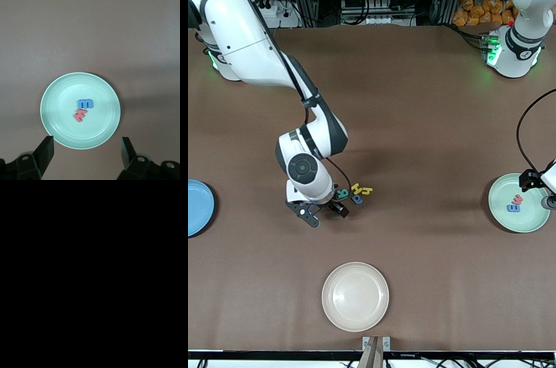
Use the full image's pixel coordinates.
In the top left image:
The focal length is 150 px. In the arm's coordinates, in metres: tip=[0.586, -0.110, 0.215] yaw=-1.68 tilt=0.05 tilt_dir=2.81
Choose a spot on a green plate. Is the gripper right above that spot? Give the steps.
Green plate: at (56, 131)
Where the gripper would land: (94, 103)
Offset right in the image ~ -0.102 m
Offset up in the image ~ -0.074 m
Image right, in the arm's axes = (cos(yaw), sin(yaw)) = (cos(-1.68), sin(-1.68)) = (-0.109, -0.994)
Image up, in the arm's axes = (-sin(yaw), cos(yaw)) = (0.994, -0.109)
Move = offset right * image right + offset up * image up = -0.102 * (-0.109, -0.994) + (-0.074) * (0.994, -0.109) = (-0.062, 0.109) m
Target = tip + move = (0.586, -0.110) + (-0.062, 0.109) = (0.524, -0.001) m
Distance to move = sqrt((-0.062)**2 + 0.109**2) = 0.125 m
Lined up (within 0.02 m)? 0.125 >= 0.02, so no
